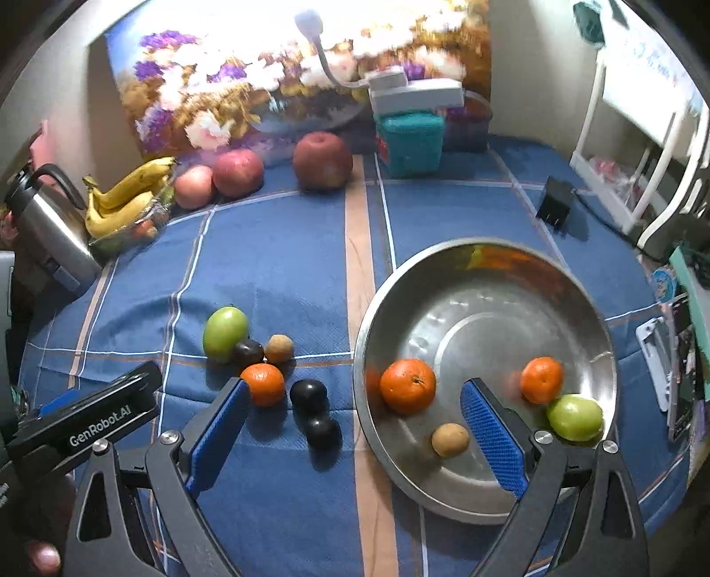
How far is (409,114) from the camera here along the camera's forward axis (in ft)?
0.89

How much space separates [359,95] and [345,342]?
34.0 centimetres

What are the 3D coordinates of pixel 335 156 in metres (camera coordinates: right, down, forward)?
(-0.022, -0.179, 0.295)

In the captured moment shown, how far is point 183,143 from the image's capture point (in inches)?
12.93

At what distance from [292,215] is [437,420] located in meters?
0.27

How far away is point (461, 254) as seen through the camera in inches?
9.10

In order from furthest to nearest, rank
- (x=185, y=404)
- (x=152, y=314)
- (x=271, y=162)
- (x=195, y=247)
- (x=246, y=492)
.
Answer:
(x=271, y=162)
(x=195, y=247)
(x=152, y=314)
(x=185, y=404)
(x=246, y=492)

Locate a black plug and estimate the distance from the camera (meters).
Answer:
(555, 202), 0.247 meters

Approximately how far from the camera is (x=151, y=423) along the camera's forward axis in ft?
0.66

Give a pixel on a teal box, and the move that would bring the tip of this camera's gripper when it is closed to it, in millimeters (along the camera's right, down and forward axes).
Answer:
[411,142], offset (70, -237, 159)

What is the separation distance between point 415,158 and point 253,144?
24.9 cm

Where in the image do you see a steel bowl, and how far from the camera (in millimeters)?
(484,262), 234 millimeters

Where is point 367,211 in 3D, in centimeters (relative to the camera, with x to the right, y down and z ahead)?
(1.6, -10.8, 30.0)

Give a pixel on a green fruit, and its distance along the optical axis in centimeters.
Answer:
[575,417], 14.1 centimeters

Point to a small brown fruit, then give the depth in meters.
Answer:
(451, 440), 0.161 meters

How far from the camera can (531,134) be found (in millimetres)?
386

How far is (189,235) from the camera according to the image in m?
0.33

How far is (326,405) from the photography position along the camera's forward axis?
20.1 cm

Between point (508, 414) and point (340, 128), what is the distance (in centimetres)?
41.0

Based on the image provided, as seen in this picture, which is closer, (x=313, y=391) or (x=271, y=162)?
(x=313, y=391)

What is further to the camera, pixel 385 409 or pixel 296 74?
pixel 296 74

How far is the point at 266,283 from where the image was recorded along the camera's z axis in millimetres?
264
